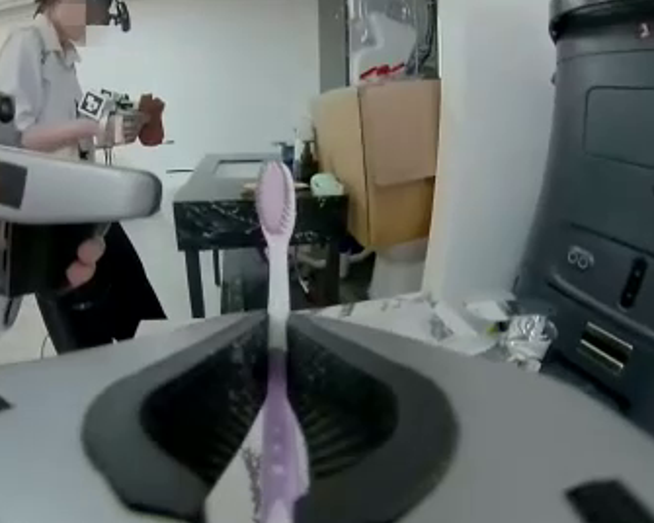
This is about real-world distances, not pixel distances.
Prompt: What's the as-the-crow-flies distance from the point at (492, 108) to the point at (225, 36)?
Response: They're about 2.977 metres apart.

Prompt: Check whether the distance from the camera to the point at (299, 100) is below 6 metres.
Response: Yep

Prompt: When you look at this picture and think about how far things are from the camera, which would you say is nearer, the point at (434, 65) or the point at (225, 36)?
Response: Looks like the point at (434, 65).

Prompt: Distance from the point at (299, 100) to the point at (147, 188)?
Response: I get 3.218 metres.

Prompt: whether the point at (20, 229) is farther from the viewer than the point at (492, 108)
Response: Nope

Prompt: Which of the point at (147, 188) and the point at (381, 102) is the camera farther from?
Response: The farther one is the point at (381, 102).

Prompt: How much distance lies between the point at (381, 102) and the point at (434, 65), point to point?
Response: Roughly 1.079 metres in a straight line.

